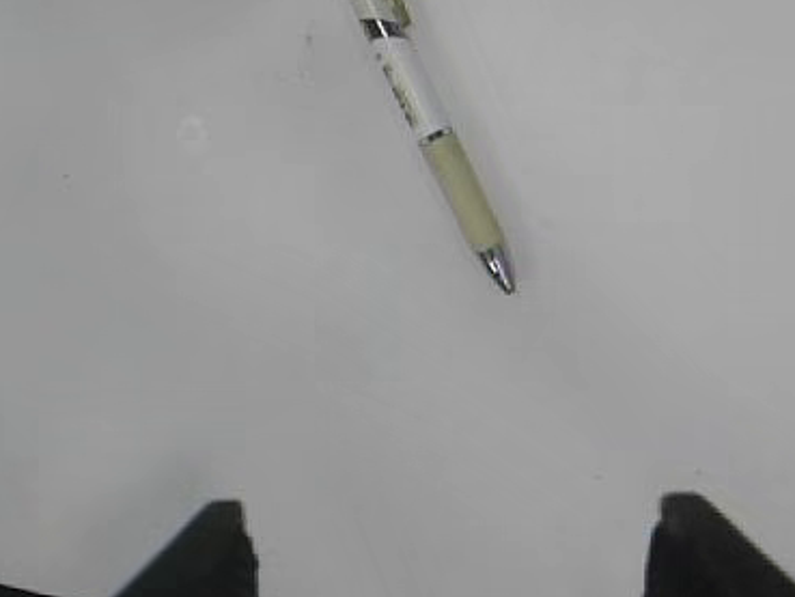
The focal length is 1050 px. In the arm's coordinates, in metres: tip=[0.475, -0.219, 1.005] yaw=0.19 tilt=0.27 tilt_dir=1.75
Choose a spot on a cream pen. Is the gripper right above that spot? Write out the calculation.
Cream pen: pixel (406, 67)
Going straight down, the gripper lands at: (431, 279)
Gap right in the image ≈ -0.008 m
Gap up in the image ≈ 0.067 m
Image right, in the arm's axes = (cos(yaw), sin(yaw)) = (cos(0.19), sin(0.19)) = (0.982, 0.189)
Image up, in the arm's axes = (-sin(yaw), cos(yaw)) = (-0.189, 0.982)
Move = gap right * image right + gap up * image up = -0.008 * (0.982, 0.189) + 0.067 * (-0.189, 0.982) = (-0.021, 0.064) m
New position = tip + move = (0.475, -0.219) + (-0.021, 0.064) = (0.454, -0.155) m
Length of the move = sqrt((-0.021)^2 + 0.064^2) = 0.067 m
Lined up (within 0.02 m)? 0.067 >= 0.02, so no
